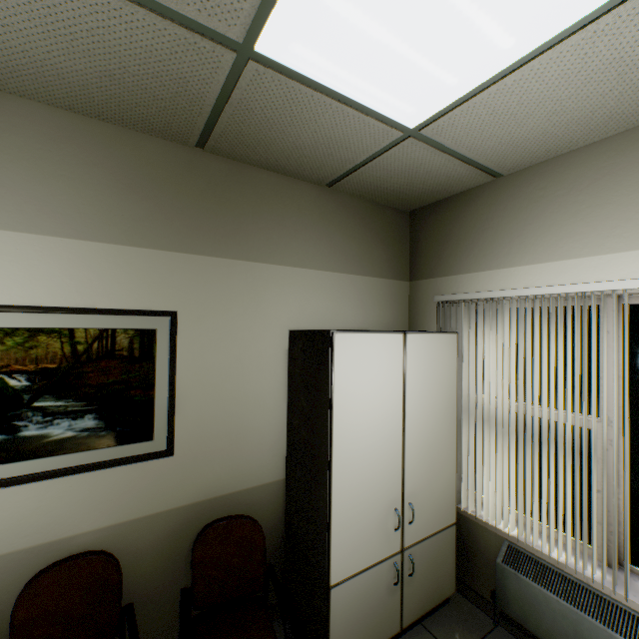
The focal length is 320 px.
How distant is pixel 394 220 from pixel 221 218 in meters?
1.67

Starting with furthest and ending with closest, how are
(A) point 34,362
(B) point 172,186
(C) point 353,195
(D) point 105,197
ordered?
(C) point 353,195 > (B) point 172,186 > (D) point 105,197 > (A) point 34,362

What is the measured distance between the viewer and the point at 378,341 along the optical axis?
207 cm

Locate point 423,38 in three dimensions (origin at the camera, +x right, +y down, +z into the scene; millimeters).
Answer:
(410, -1104, 1255)

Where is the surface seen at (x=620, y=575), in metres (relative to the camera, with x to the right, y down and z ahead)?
(1.74, 1.48, 1.85)

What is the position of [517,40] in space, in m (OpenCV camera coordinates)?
(0.78, -1.10, 1.26)

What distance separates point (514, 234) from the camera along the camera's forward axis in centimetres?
232

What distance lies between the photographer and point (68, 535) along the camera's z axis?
5.63ft

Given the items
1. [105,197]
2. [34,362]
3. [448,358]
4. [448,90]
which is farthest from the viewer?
[448,358]

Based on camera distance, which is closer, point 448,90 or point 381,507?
point 448,90

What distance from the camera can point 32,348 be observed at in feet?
5.36

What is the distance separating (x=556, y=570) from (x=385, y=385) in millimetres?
1582

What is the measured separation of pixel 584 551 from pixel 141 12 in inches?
134

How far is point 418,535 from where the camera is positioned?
7.43ft

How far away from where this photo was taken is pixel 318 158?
2166mm

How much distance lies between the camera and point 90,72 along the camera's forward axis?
4.77 ft

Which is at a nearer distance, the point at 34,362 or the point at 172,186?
the point at 34,362

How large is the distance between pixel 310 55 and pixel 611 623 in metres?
3.25

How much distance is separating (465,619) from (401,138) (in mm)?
3400

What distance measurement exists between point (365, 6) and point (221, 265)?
1516 millimetres

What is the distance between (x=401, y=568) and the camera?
7.13 ft

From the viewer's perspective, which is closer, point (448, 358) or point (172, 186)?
point (172, 186)

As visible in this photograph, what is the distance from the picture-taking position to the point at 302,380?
7.11 ft
